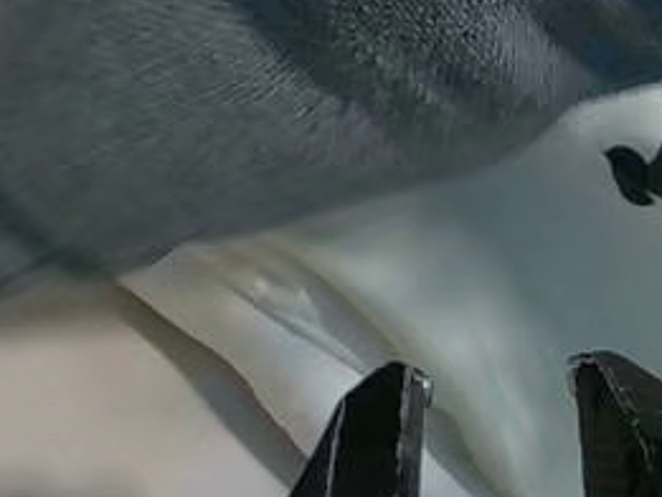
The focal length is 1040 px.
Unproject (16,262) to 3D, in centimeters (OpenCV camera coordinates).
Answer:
(-4.9, 0.2, 16.6)

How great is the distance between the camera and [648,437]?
0.089 metres

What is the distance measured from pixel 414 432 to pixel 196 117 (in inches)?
1.88

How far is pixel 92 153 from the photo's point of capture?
0.129m

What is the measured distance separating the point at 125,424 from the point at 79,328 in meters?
0.020

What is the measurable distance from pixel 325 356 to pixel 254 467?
0.027 m

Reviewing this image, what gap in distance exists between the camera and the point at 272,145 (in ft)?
0.403

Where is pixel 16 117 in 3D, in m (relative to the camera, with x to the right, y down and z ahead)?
(-0.037, -0.016, 0.129)

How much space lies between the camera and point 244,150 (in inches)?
4.89

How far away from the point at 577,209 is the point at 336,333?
5.5cm

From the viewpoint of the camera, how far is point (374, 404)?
0.097 m

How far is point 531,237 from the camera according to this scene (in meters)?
0.203

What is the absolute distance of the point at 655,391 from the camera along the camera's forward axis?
0.316ft

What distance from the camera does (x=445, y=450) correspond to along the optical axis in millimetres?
203

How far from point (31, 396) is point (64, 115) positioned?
83mm

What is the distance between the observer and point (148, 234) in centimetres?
14.9

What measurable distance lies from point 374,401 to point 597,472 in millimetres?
24

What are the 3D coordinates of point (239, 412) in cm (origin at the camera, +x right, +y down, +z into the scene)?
(-1.8, 3.2, 20.8)
